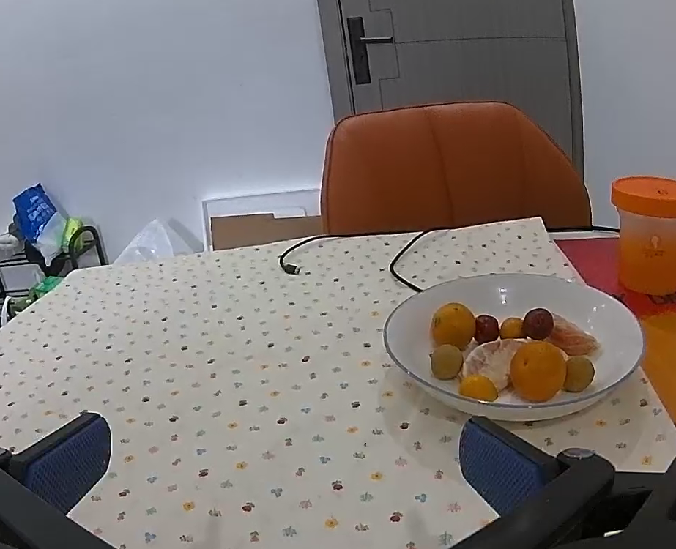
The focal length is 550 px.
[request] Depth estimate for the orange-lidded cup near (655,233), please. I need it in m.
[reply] 0.475 m.
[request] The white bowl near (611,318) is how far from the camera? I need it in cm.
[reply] 40.4 cm.
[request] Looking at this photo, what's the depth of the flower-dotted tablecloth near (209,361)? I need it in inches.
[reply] 18.8 in.
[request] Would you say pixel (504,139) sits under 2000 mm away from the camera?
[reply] Yes.
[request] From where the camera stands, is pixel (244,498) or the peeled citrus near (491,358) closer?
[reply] Pixel (244,498).
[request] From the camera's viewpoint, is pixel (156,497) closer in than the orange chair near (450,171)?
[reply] Yes.
